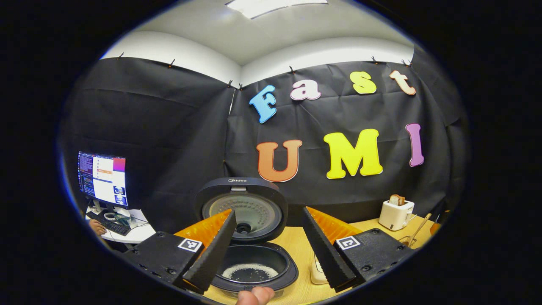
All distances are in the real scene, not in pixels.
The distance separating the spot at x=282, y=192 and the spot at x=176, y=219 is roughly 709 mm.
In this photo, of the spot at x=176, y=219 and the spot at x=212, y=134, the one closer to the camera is the spot at x=176, y=219.
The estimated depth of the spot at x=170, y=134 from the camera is 642 mm.
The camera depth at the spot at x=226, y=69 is 1378 mm.
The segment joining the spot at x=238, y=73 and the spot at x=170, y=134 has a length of 1466 mm.
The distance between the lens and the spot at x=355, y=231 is 77 mm.
